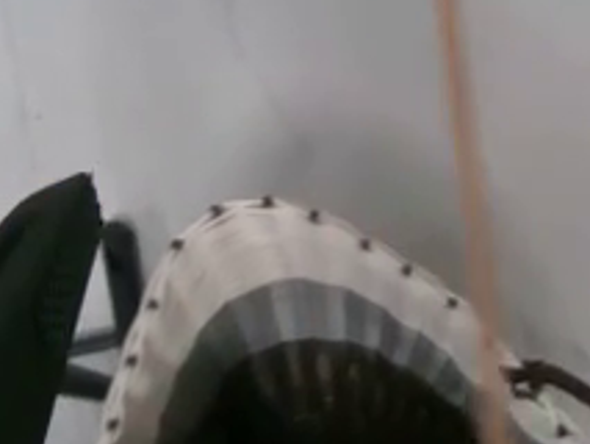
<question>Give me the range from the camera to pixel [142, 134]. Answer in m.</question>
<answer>Approximately 1.112 metres.</answer>
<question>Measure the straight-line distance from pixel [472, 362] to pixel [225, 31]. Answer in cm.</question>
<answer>Best guess: 61.4 centimetres.</answer>
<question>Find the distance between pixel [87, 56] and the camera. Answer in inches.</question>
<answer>It's 44.6 inches away.</answer>
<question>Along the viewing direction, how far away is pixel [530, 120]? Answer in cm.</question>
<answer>About 111.5 centimetres.</answer>
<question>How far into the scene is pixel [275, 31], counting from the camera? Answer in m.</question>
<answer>Depth: 1.139 metres.</answer>
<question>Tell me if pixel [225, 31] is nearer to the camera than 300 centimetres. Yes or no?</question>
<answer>Yes</answer>
